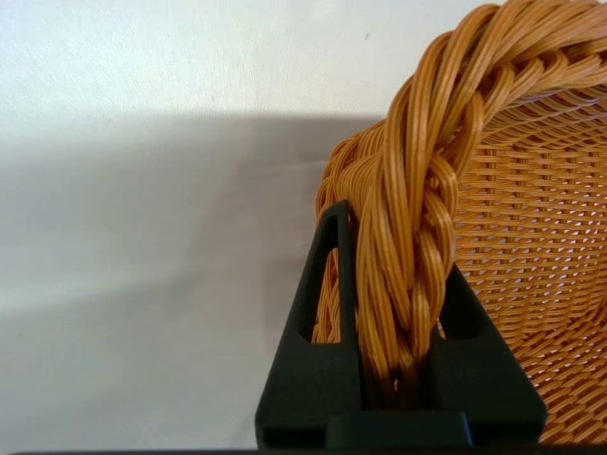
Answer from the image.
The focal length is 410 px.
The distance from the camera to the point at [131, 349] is 0.165 m.
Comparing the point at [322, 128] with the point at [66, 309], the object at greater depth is the point at [322, 128].
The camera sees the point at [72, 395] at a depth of 0.157 m.
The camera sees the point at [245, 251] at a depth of 0.181 m.
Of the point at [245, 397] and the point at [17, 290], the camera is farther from the point at [245, 397].
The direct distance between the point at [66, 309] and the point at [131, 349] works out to 0.028 m.
